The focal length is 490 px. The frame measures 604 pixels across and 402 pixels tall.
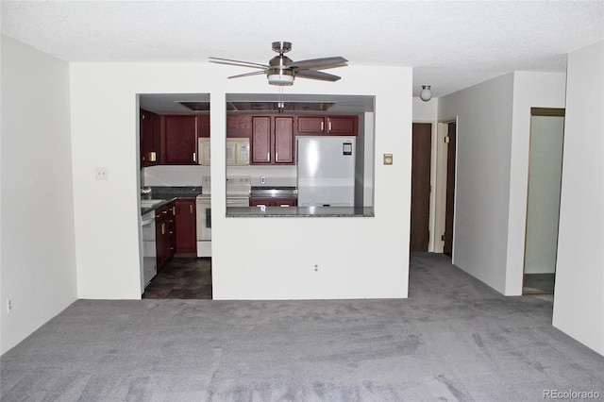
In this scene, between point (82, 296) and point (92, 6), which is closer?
point (92, 6)

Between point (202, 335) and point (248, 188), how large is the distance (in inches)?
148

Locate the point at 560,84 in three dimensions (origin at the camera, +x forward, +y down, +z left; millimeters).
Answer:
(4824, -1154, -2556)

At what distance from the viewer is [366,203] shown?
675 centimetres

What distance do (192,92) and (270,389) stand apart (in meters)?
2.79

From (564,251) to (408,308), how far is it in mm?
1411

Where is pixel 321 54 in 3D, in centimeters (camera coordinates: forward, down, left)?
(396, -119, -16)

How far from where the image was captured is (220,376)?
123 inches

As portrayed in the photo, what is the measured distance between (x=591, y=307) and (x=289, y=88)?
3082 mm

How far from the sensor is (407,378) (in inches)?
122

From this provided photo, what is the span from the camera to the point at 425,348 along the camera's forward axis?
141 inches

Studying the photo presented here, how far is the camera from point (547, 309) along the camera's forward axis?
14.7ft

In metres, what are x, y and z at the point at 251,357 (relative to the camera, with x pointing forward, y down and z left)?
(3.44, 1.10, 0.36)

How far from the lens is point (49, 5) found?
2.73 metres

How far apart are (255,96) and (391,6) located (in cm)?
243

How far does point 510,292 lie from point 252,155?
3.85 m

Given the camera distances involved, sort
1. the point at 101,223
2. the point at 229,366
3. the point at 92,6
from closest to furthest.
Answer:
the point at 92,6
the point at 229,366
the point at 101,223

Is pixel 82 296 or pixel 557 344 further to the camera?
pixel 82 296

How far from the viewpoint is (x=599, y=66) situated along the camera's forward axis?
353cm

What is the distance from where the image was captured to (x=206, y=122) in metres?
6.92

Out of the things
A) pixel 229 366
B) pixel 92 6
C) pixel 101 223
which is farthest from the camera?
pixel 101 223

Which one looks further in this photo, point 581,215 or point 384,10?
point 581,215

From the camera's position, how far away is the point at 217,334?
12.7ft
